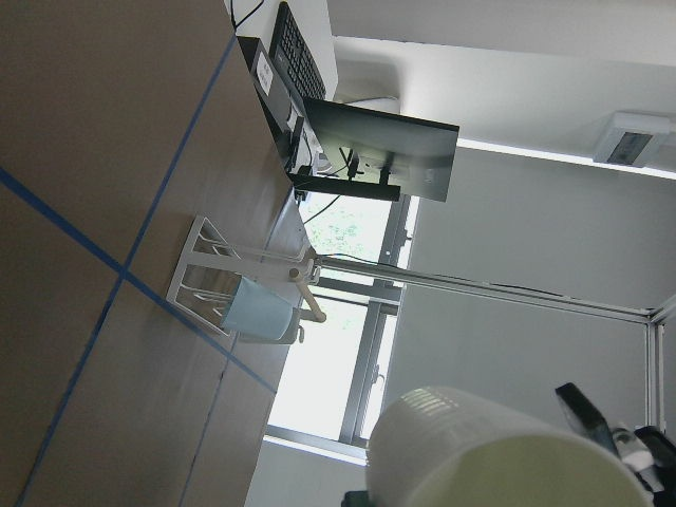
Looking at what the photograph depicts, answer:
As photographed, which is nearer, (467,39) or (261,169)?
(261,169)

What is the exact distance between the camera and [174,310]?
700 mm

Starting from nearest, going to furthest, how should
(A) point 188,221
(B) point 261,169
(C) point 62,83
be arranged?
(C) point 62,83 < (A) point 188,221 < (B) point 261,169

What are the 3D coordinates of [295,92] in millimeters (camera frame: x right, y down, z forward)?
(-112, -425, 1274)

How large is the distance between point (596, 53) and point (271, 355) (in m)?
1.88

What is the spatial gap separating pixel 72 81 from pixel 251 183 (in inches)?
17.75

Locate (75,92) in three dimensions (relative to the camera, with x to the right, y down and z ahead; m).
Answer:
(-0.245, -0.152, 0.456)

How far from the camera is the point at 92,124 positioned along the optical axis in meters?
0.48

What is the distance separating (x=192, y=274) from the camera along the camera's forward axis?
28.71 inches

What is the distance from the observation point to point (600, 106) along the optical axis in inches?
90.00

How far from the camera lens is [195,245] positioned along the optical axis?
2.356 ft

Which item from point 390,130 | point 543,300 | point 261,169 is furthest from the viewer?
point 543,300

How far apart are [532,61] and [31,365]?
2.25 meters

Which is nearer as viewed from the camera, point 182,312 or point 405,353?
point 182,312

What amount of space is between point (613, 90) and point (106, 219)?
2.33 meters

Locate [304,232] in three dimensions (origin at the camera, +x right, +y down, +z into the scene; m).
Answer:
(-0.088, -0.061, 1.283)

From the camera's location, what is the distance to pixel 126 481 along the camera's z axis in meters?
0.65

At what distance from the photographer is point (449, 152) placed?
3.415ft

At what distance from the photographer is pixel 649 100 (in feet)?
7.21

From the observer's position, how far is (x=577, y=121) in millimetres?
2411

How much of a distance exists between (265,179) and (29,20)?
56.7 cm

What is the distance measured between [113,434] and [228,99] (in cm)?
49.4
